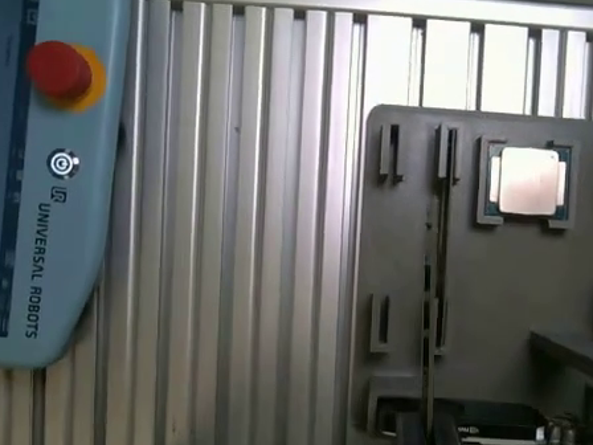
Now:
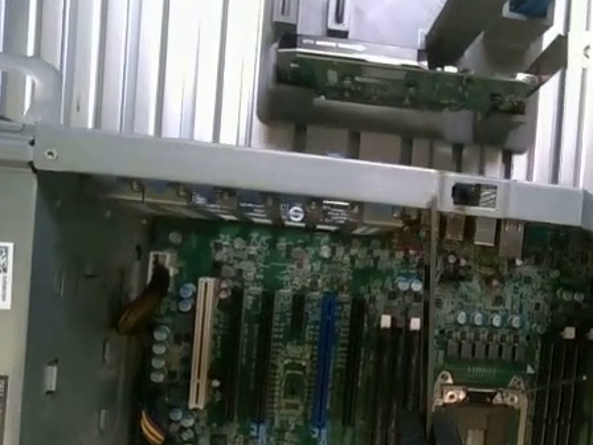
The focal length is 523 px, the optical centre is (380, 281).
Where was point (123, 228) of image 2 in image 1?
out of view
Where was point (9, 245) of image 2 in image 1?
out of view
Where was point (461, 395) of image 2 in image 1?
out of view
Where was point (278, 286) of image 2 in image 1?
out of view
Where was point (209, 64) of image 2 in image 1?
[302, 377]
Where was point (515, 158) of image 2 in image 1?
out of view
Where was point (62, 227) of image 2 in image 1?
out of view
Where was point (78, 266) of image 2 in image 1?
out of view
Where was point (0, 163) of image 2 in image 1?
out of view
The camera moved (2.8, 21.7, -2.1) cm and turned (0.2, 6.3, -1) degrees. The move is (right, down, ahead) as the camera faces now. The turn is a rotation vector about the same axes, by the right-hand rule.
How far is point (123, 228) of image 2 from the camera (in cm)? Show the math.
Same point in image 1: out of view, so can't triangulate
Depth ≈ 30.0 cm
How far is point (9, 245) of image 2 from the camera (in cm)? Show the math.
Same point in image 1: out of view, so can't triangulate
Depth ≈ 19.8 cm
